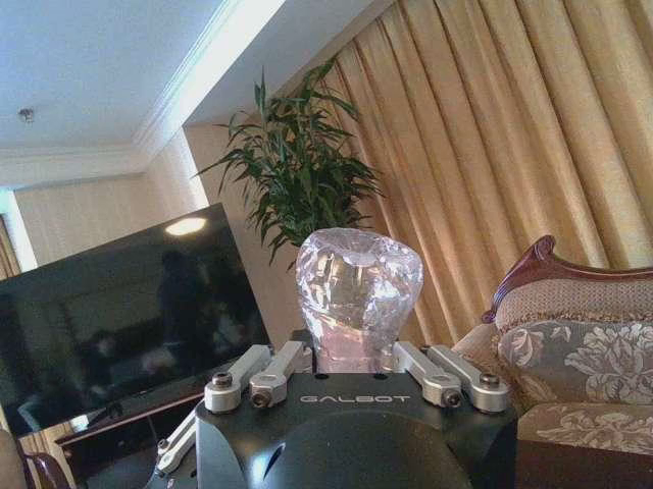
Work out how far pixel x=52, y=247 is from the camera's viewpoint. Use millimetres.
Pixel x=52, y=247 sits about 2782 millimetres away.
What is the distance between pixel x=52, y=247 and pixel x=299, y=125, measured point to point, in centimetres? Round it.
They're about 199 centimetres apart.
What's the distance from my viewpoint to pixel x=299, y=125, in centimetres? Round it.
Roughly 217 centimetres from the viewpoint.
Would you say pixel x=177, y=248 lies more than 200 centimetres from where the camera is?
yes
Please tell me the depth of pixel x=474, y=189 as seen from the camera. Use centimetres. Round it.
Its depth is about 219 centimetres.
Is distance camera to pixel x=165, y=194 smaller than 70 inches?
no
